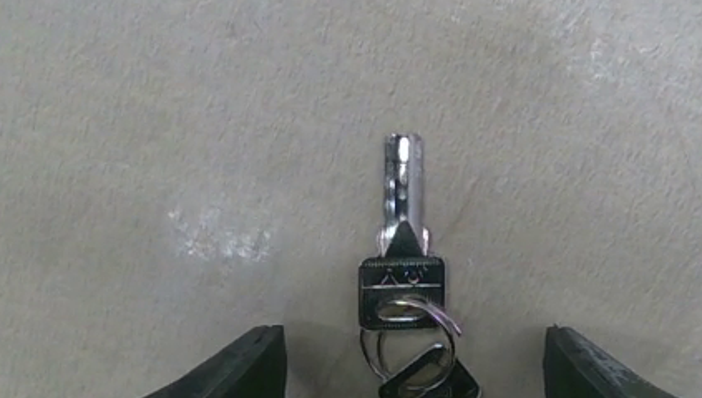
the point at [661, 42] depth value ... 13.4cm.
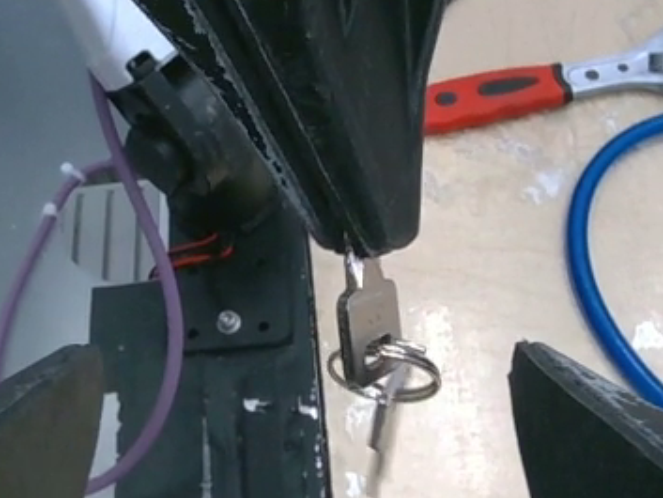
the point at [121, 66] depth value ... 36.8cm.
